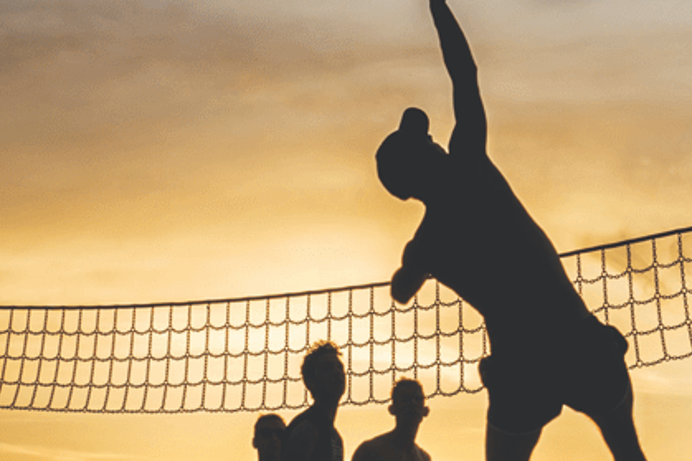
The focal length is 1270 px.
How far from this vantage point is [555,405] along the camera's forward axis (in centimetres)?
408

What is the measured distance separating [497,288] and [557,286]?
0.63 feet

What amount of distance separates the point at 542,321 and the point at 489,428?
17.2 inches

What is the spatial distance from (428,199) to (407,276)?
0.93 feet

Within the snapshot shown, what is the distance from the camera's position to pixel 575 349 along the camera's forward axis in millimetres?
3992

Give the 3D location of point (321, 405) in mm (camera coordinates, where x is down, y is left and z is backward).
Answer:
(760, 101, -5538)

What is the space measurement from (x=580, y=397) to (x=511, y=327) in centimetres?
33

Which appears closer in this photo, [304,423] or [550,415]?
[550,415]

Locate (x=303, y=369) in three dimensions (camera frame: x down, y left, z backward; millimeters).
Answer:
(610, 181, -5621)

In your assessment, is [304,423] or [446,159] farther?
[304,423]

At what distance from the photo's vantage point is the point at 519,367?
4035mm

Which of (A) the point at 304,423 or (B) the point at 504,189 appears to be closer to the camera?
(B) the point at 504,189

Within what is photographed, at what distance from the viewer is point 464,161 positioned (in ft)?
13.1

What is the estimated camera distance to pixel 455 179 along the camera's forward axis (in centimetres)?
399

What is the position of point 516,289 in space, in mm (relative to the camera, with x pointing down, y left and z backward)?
(188, -539, -3979)

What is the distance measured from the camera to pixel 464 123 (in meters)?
3.98

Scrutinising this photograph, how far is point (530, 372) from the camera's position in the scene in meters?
4.03

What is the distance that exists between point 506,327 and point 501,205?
390 millimetres

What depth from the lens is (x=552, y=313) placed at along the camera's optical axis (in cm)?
397

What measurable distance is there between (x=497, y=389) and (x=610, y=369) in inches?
14.6

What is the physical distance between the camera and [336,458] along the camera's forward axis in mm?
5448
